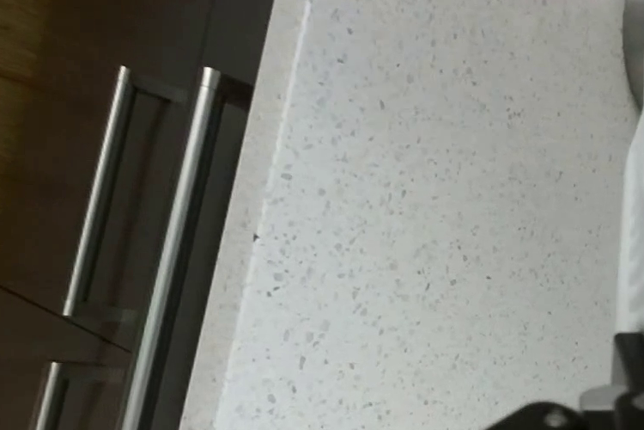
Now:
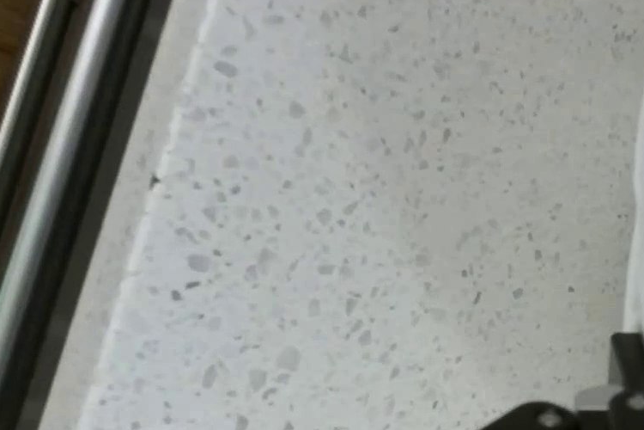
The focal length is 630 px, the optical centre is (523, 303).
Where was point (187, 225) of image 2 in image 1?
[272, 258]
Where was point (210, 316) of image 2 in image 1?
[285, 305]
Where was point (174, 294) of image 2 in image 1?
[268, 293]
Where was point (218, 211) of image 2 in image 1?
[286, 250]
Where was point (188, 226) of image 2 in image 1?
[272, 259]
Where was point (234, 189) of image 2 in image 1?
[293, 237]
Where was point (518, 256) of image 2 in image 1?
[452, 260]
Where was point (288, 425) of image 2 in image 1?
[325, 361]
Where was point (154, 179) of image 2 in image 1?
[255, 236]
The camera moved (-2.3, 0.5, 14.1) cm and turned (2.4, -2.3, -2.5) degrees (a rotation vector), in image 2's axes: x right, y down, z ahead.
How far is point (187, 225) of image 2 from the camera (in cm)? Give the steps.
In image 1: (272, 258)
Lens distortion: small
Without the rotation = (272, 258) rotated by (-2.4, 2.3, 2.5) degrees = (303, 275)
Shift in x = 303 - 187 = 116 px
Pixels from centre = 303 - 523 = -220 px
Depth = (focal length × move right - pixels from centre × move ahead) / shift = (630 × (-2.3) - (-220) × 14.1) / 116 = (-1449 - (-3102)) / 116 = 1653 / 116 = 14.2 cm
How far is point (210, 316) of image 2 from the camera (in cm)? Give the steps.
In image 1: (285, 305)
Lens distortion: small
Without the rotation = (285, 305) rotated by (-2.4, 2.3, 2.5) degrees = (313, 321)
Shift in x = 313 - 210 = 103 px
Pixels from centre = 313 - 523 = -210 px
Depth = (focal length × move right - pixels from centre × move ahead) / shift = (630 × (-2.3) - (-210) × 14.1) / 103 = (-1449 - (-2961)) / 103 = 1512 / 103 = 14.7 cm
